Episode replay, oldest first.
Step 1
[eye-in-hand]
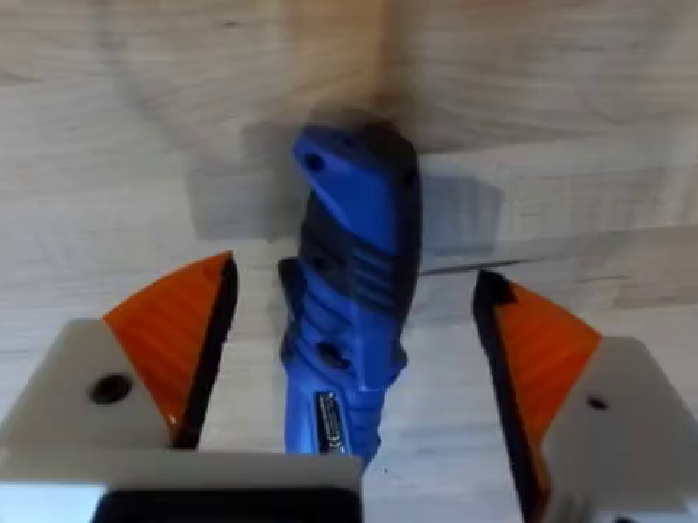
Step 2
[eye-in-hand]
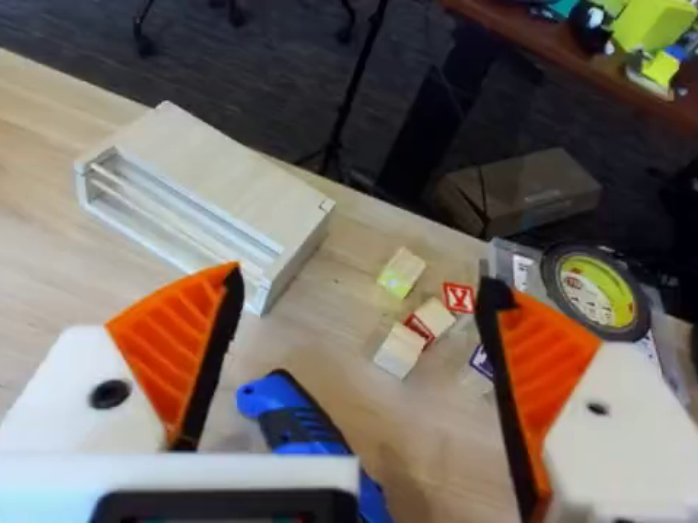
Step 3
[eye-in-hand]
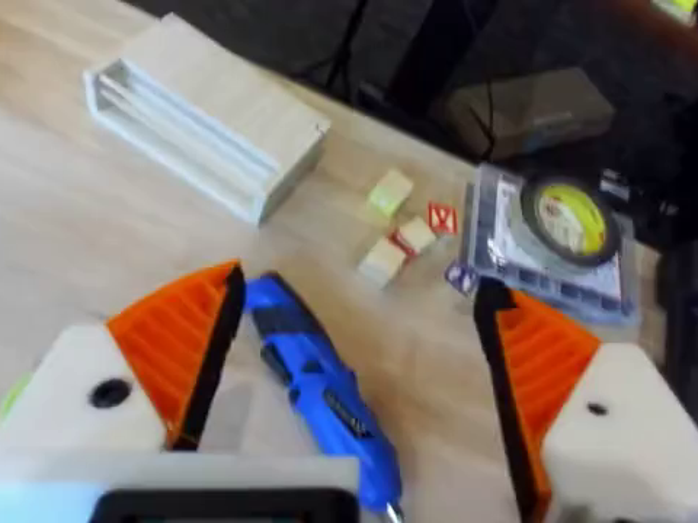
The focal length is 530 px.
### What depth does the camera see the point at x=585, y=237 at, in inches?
21.4 inches

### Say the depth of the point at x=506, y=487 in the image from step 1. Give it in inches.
13.4 inches

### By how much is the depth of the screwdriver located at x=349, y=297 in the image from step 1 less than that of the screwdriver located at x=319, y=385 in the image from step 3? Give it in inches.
7.8 inches

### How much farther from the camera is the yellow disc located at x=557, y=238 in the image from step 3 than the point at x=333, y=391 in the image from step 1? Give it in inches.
12.2 inches

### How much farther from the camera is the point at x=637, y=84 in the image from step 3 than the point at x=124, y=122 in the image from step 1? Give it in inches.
85.5 inches

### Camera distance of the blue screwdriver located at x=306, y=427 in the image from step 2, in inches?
14.3 inches

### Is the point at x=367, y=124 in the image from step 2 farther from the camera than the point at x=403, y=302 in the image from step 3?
Yes

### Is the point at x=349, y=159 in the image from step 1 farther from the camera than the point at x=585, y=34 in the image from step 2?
No

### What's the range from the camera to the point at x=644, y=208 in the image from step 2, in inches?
90.5 inches

